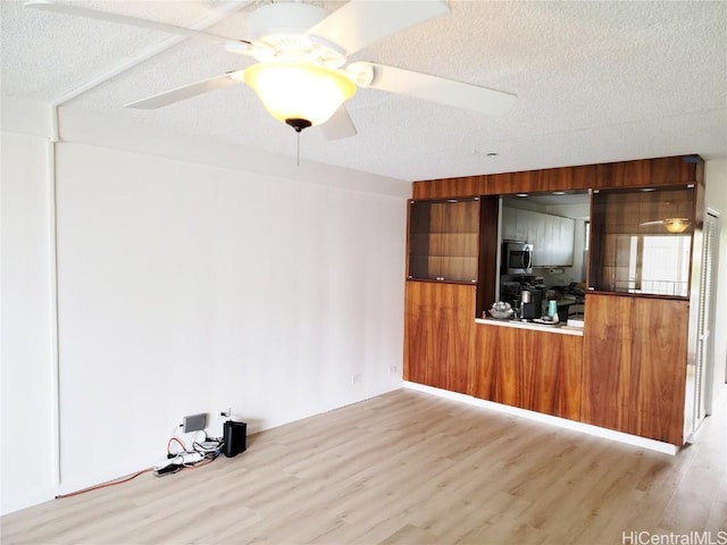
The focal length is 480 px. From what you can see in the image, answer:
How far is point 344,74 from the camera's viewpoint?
1.51 meters

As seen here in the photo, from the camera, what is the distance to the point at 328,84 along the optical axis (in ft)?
4.82

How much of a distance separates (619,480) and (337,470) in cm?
204

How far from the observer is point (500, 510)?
3014 mm

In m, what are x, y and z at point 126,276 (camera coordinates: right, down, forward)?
(-1.63, 0.03, 3.28)

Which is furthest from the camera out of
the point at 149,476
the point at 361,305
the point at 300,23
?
the point at 361,305

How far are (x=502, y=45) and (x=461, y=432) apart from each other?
11.2 ft

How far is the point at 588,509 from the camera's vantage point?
3.05 meters

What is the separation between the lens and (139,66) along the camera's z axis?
87.4 inches

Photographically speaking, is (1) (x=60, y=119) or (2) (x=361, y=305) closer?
(1) (x=60, y=119)

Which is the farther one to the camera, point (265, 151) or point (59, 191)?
point (265, 151)

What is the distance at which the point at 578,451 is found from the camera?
13.0 feet

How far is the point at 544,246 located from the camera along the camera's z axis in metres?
6.23

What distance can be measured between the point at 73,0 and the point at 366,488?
3088 millimetres

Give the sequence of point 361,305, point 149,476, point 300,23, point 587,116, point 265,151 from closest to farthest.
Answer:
point 300,23 < point 587,116 < point 149,476 < point 265,151 < point 361,305

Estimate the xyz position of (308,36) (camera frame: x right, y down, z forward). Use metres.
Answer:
(-0.15, -0.66, 1.34)

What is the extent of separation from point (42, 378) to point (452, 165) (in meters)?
3.59

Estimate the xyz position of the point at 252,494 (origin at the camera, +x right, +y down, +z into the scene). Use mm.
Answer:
(-729, 1462, 3146)

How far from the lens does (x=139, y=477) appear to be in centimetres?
332

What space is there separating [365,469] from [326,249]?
2.08 m

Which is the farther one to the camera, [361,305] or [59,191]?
[361,305]

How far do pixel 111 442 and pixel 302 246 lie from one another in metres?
2.17

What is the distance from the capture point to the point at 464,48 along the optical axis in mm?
1933
